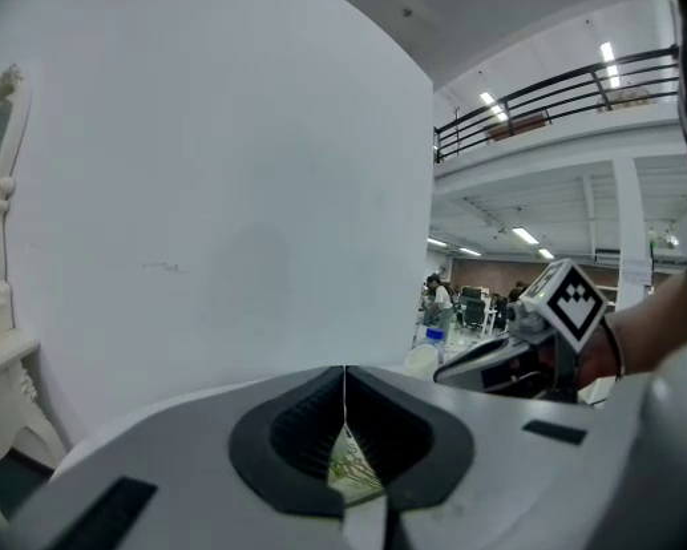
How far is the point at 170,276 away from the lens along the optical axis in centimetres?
38.4

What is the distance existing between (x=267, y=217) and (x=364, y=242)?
0.297m

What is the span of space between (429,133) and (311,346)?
95.1 cm

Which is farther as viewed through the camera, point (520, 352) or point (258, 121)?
point (258, 121)

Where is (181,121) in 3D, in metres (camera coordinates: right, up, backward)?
(-0.414, 0.385, -0.339)

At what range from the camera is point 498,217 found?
341.0 cm

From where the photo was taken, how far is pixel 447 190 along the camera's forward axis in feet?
8.590

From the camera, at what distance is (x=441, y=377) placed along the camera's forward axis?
7.66 inches

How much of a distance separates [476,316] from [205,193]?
5.663 m

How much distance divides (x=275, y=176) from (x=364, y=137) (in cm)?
33.2

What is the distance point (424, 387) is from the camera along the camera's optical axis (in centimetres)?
7.7

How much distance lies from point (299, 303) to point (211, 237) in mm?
283

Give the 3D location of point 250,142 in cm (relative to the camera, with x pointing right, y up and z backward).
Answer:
(-24.3, 34.3, -42.9)

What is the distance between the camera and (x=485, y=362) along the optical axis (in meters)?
0.170

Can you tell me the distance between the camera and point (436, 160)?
2924 millimetres

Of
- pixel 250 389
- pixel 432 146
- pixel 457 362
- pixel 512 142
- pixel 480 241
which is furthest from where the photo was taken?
pixel 480 241

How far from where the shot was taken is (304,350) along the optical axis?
1.828 ft

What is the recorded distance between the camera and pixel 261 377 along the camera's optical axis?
503 millimetres

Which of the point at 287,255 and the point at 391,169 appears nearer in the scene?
the point at 287,255

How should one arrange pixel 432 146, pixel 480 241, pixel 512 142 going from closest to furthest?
pixel 432 146 < pixel 512 142 < pixel 480 241

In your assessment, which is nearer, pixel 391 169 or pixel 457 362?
pixel 457 362

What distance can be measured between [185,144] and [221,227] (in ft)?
0.788

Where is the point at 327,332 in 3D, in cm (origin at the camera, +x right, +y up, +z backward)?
(-4.8, -17.4, -58.6)
